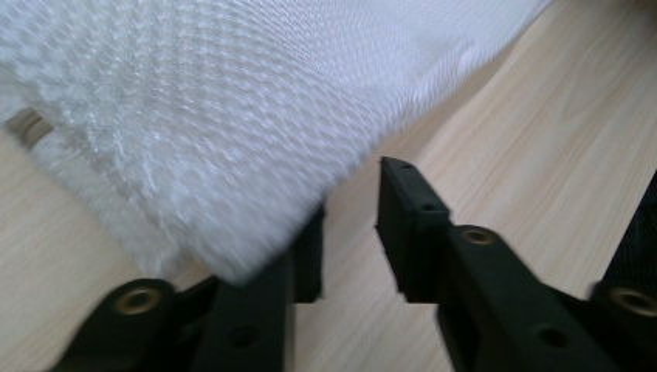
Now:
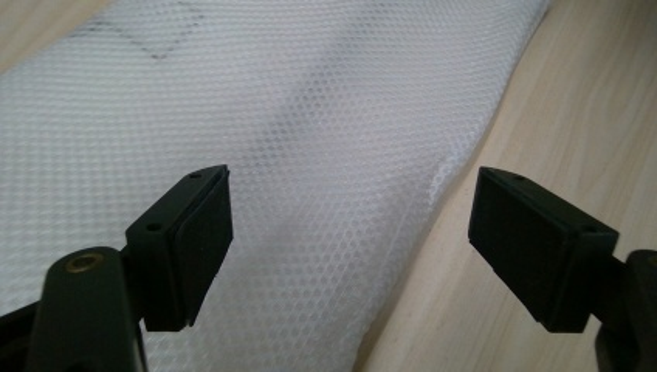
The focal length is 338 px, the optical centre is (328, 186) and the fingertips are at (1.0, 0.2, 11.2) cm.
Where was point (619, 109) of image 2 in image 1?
[606, 66]
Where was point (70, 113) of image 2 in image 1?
out of view
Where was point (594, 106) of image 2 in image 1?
[587, 59]
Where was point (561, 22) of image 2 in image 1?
out of view
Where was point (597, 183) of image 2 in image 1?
[577, 115]
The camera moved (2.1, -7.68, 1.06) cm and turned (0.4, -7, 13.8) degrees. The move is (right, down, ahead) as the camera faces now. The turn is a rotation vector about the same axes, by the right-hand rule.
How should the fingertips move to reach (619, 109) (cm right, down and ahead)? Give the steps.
In image 1: (606, 66)
Lens distortion: small
Without the rotation = (606, 66) rotated by (-0.4, 7, -13.8) degrees = (639, -20)
Shift in y = -20 - 109 = -129 px
Pixels from centre = -20 - 186 = -206 px
Depth = (focal length * move down - pixels from centre * move ahead) / shift = (338 * (-7.68) - (-206) * 1.06) / (-129) = (-2595.84 - (-218.36)) / (-129) = -2377.48 / (-129) = 18.4 cm
Right of the camera ~ 16.0 cm
Down from the camera ~ -4.2 cm
From the fingertips = (right, down, depth) - fingertips = (16.0, -4.2, 18.4) - (1.0, 0.2, 11.2) = (15.0, -4.4, 7.2) cm
Between the fingers? no
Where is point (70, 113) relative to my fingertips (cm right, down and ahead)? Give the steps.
In image 1: out of view, so can't triangulate
Depth by eye ~ 15.8 cm
Right of the camera = (x - centre x) * depth / focal length = (70 - 328) * 15.8 / 338 = -12.1 cm
Down from the camera = (y - centre y) * depth / focal length = (113 - 186) * 15.8 / 338 = -3.4 cm
From the fingertips = (right, down, depth) - fingertips = (-12.1, -3.4, 15.8) - (1.0, 0.2, 11.2) = (-13.1, -3.6, 4.6) cm
Between the fingers? no
